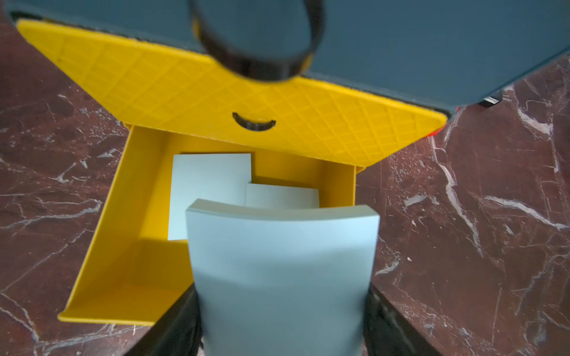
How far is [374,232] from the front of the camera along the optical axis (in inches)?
3.15

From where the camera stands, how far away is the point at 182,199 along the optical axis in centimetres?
18.9

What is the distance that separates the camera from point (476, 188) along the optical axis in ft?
0.88

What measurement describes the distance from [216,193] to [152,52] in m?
0.13

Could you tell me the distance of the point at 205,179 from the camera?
197mm

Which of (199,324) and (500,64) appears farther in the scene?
(199,324)

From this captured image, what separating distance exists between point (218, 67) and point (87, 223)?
0.671 feet

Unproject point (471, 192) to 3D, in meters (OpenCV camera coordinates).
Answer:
(0.255, 0.022, 0.266)

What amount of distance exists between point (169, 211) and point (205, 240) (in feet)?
0.43

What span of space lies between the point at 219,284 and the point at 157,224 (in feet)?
0.48

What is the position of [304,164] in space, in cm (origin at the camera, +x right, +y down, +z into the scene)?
(2.8, -1.2, 23.0)

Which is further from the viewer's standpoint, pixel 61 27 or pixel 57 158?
pixel 57 158

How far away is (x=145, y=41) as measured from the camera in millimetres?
78

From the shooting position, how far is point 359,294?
0.08 meters

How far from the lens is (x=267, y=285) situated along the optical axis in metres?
0.08

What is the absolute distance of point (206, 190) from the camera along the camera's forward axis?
0.638 feet
